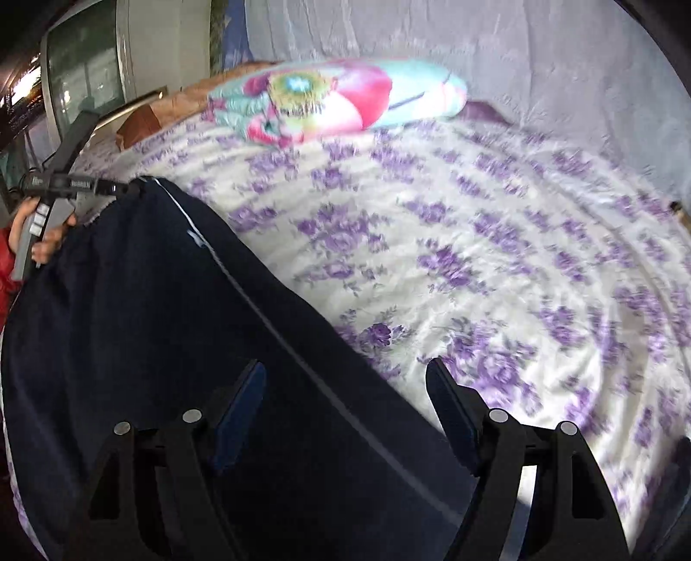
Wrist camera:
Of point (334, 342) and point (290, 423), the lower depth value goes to point (290, 423).
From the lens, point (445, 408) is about 87 millimetres away.
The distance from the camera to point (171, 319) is 142 millimetres.
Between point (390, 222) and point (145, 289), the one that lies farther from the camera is point (390, 222).
